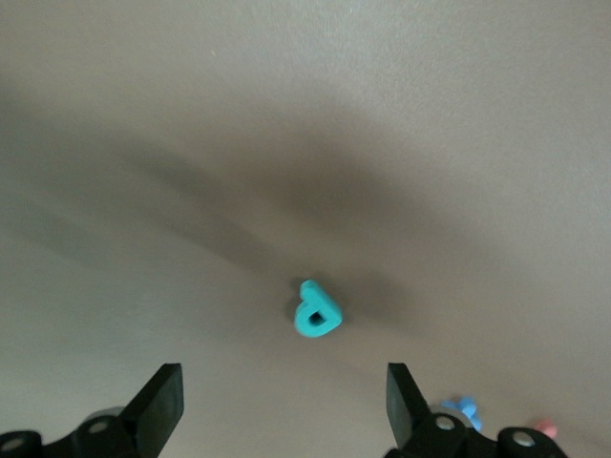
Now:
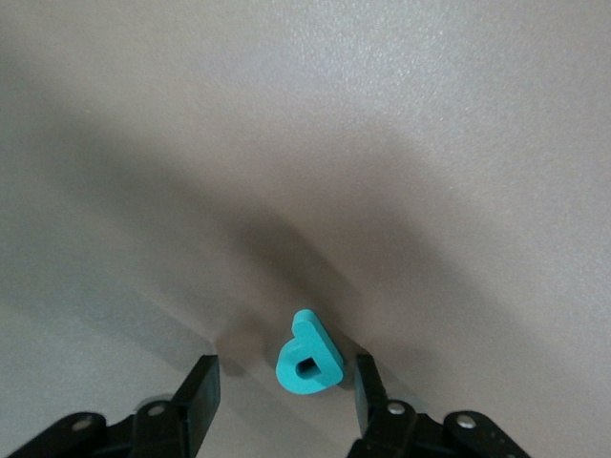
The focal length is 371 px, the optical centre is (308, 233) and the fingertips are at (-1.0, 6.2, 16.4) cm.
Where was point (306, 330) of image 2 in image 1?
[311, 295]
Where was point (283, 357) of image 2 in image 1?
[297, 315]
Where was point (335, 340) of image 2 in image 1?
[334, 295]
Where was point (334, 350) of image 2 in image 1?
[334, 305]
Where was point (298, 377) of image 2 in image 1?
[310, 326]
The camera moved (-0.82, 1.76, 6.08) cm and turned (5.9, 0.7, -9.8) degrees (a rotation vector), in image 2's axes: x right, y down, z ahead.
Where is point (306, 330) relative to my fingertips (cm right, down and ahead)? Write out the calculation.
Same point in image 1: (311, 295)
Lens distortion: small
With the camera's turn undone = (311, 295) rotated by (-5.9, -0.7, 9.8) degrees = (292, 334)
Disparity in x = 292 − 306 = -14 px
Pixels from centre = 292 − 308 = -16 px
Depth = (focal length × move right − pixels from centre × move ahead) ÷ disparity = (371 × (-0.82) − (-16) × 6.08) ÷ (-14) = (-304.22 − (-97.28)) ÷ (-14) = -206.94 ÷ (-14) = 14.8 cm
Right of the camera = (x − centre x) × depth ÷ focal length = (306 − 308) × 14.8 ÷ 371 = -0.1 cm
Down from the camera = (y − centre y) × depth ÷ focal length = (330 − 233) × 14.8 ÷ 371 = 3.9 cm
From the fingertips = (right, down, depth) − fingertips = (-0.1, 3.9, 14.8) − (-1.0, 6.2, 16.4) = (0.9, -2.3, -1.6) cm
Between the fingers? no
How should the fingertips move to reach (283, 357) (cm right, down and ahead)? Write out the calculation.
Same point in image 1: (297, 315)
Lens distortion: small
With the camera's turn undone = (297, 315) rotated by (-5.9, -0.7, 9.8) degrees = (275, 352)
Disparity in x = 275 − 283 = -8 px, too small to triangulate
Estimated depth ≈ 14.4 cm
Right of the camera = (x − centre x) × depth ÷ focal length = (283 − 308) × 14.4 ÷ 371 = -1.0 cm
Down from the camera = (y − centre y) × depth ÷ focal length = (357 − 233) × 14.4 ÷ 371 = 4.8 cm
From the fingertips = (right, down, depth) − fingertips = (-1.0, 4.8, 14.4) − (-1.0, 6.2, 16.4) = (0.0, -1.4, -2.0) cm
Between the fingers? maybe
